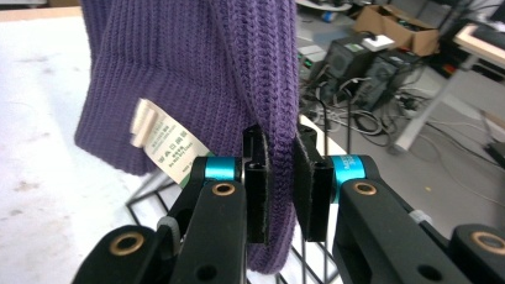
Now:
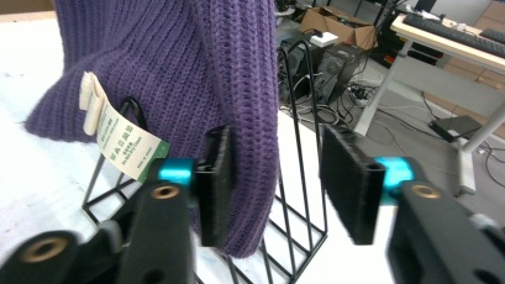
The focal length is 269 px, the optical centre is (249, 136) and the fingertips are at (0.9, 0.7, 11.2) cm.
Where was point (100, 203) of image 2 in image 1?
[140, 202]
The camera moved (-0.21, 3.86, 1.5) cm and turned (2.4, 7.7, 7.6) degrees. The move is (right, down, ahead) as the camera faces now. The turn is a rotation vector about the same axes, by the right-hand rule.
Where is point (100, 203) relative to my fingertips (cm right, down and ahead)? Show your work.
Same point in image 1: (140, 202)
Lens distortion: small
With the camera's turn undone = (140, 202) rotated by (-2.4, -7.7, -7.6) degrees = (105, 236)
Disparity in y = 236 - 203 = 33 px
Pixels from centre = 236 - 136 = 100 px
Depth = (focal length * move down - pixels from centre * move ahead) / disparity = (269 * 3.86 - 100 * 1.5) / 33 = (1038.34 - 150) / 33 = 888.34 / 33 = 26.9 cm
Right of the camera = (x - centre x) * depth / focal length = (100 - 249) * 26.9 / 269 = -14.9 cm
Down from the camera = (y - centre y) * depth / focal length = (203 - 136) * 26.9 / 269 = 6.7 cm
Offset = (right, down, depth) - fingertips = (-14.9, 6.7, 26.9) - (0.9, 0.7, 11.2) = (-15.8, 6.0, 15.7) cm
Between the fingers? no
